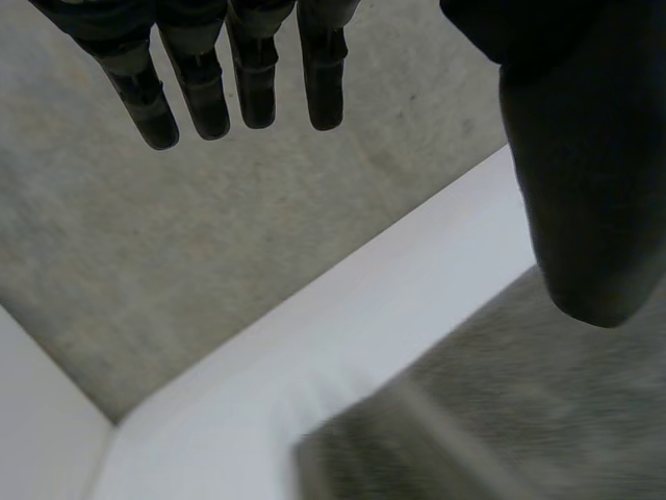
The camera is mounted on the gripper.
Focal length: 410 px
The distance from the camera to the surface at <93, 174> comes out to 58 cm.
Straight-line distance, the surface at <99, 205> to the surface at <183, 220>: 12 cm.
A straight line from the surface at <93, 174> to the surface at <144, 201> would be 8 cm long.
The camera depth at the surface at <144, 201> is 61 cm.
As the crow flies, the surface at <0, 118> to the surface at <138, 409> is 45 cm.
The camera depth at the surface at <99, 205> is 59 cm.
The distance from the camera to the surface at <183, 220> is 63 cm.
